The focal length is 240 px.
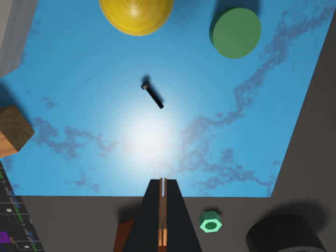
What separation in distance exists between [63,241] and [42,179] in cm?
12.5

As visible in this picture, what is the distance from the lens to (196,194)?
12.30 inches

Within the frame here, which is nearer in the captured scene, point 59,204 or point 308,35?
point 308,35

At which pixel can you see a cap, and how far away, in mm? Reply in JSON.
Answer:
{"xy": [235, 32], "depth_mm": 192}

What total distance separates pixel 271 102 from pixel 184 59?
0.332ft

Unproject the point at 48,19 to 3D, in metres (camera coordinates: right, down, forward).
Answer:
(-0.101, -0.090, 0.203)

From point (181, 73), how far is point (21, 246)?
2.12 metres

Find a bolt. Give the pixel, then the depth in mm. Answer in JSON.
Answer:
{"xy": [151, 94], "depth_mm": 232}

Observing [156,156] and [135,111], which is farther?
[156,156]

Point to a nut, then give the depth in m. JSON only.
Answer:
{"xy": [209, 218], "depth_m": 0.320}

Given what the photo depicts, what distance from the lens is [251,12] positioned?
185 mm

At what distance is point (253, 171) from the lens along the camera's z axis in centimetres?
29.4

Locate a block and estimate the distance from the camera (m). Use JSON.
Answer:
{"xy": [13, 131], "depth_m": 0.231}

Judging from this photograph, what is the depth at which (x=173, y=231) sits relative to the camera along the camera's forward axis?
11.5 centimetres

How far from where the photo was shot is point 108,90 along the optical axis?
9.32 inches

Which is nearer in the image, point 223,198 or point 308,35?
point 308,35

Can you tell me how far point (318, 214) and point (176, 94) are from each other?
272 mm

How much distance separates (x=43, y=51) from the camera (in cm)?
21.7

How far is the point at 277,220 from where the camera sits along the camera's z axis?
32.7 cm

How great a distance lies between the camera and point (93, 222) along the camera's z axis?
1.106ft

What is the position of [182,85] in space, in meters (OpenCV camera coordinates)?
(0.014, -0.040, 0.235)
